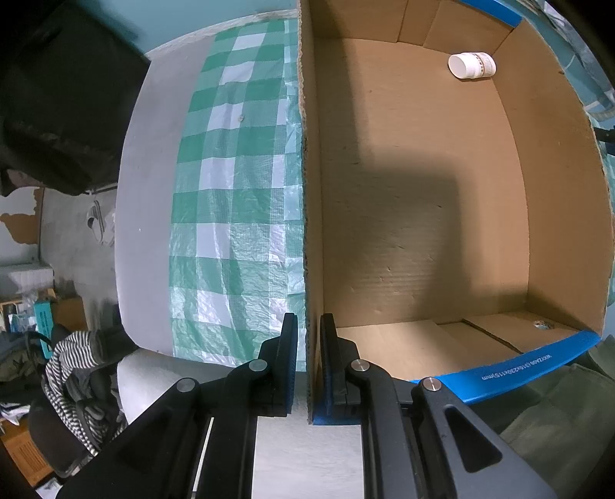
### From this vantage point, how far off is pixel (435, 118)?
Approximately 167 millimeters

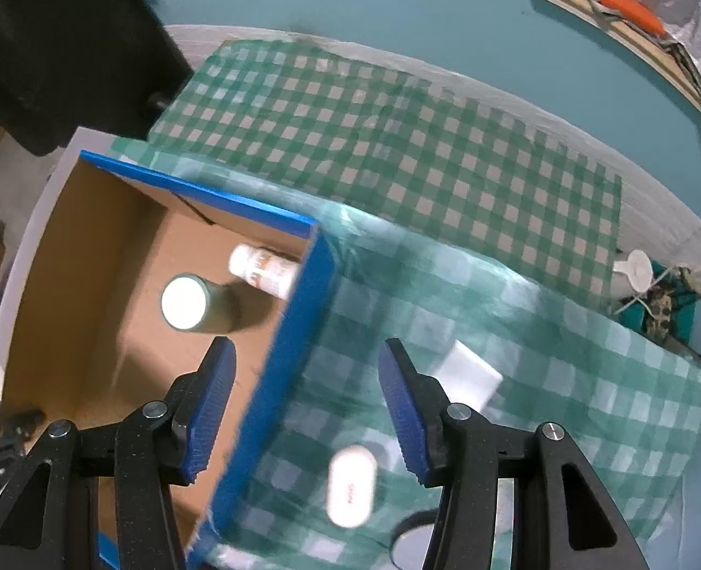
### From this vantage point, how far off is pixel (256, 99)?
Approximately 700 millimeters

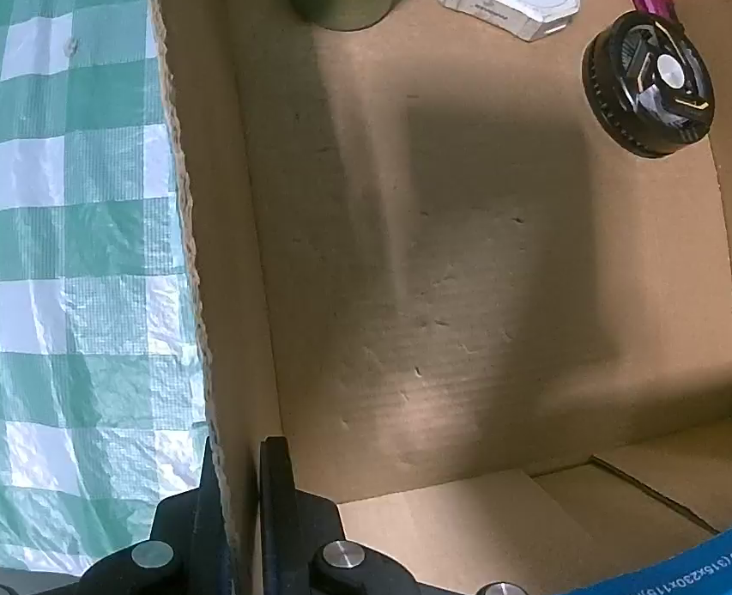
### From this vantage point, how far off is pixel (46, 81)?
Approximately 182 millimeters

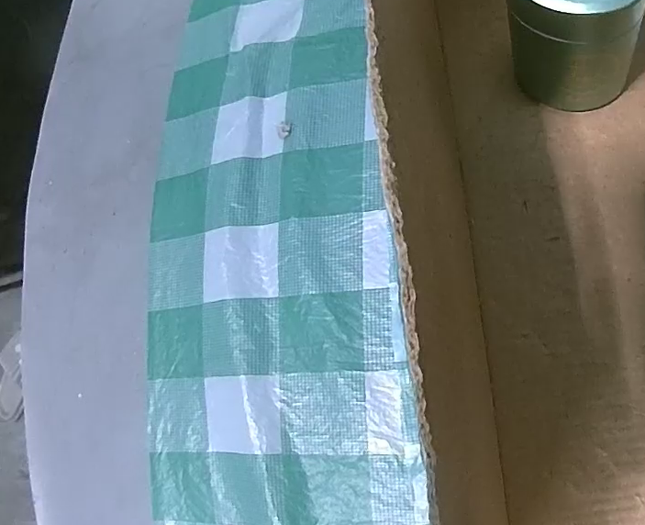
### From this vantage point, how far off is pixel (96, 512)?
Approximately 241 millimeters

